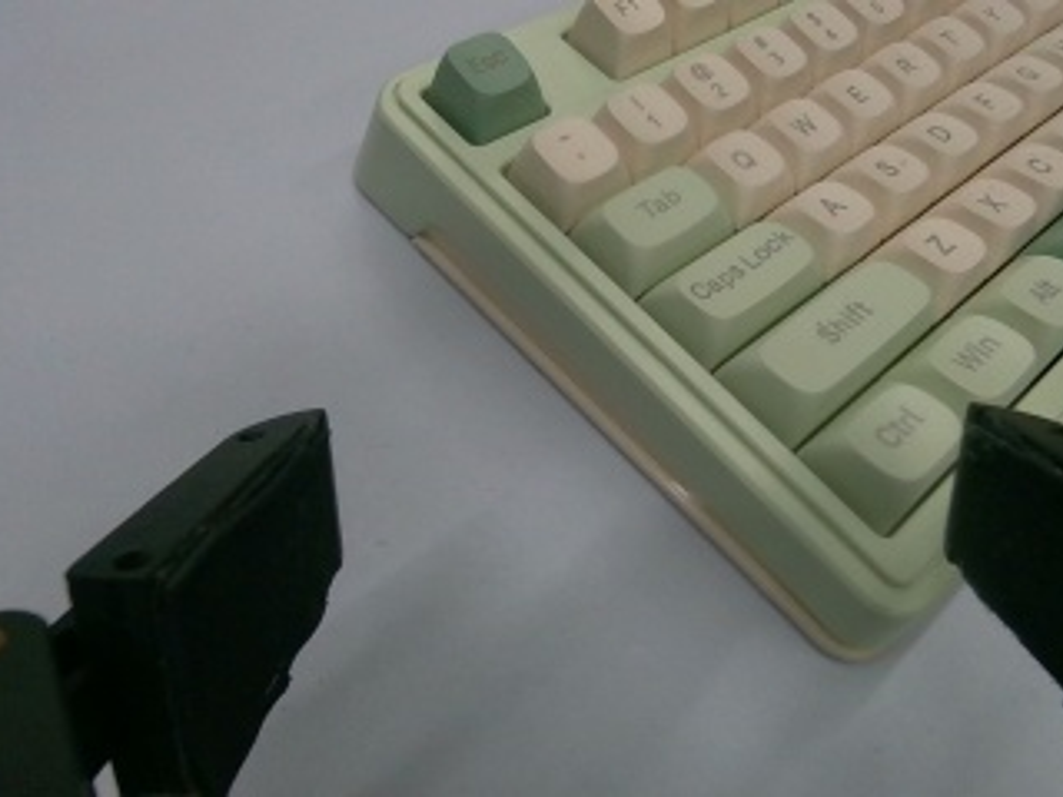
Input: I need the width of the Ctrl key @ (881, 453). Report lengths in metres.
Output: around 0.016 m
